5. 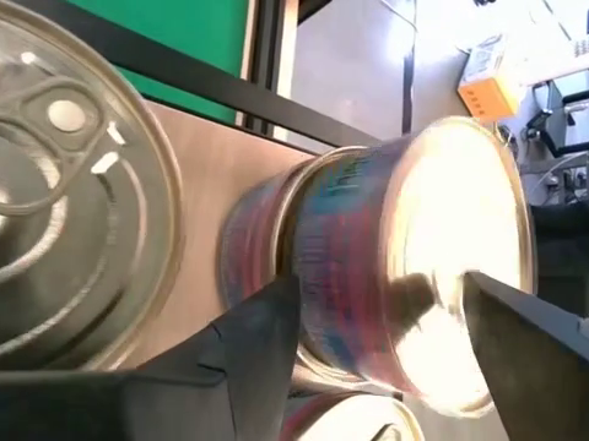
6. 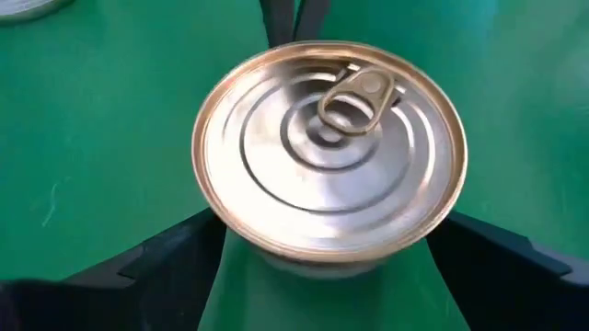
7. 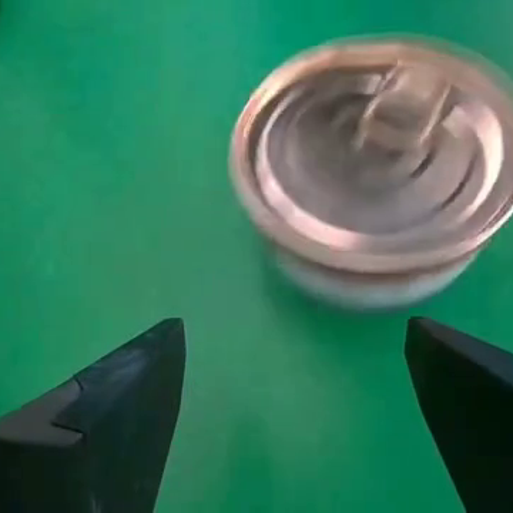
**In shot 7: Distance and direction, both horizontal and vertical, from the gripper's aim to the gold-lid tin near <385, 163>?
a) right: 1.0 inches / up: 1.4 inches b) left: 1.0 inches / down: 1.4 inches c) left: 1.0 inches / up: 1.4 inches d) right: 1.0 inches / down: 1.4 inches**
a

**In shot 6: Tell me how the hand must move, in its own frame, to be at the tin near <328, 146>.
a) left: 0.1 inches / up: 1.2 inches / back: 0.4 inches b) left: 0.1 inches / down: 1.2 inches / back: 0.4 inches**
a

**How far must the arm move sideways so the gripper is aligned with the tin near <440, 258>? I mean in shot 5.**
right: 0.5 inches

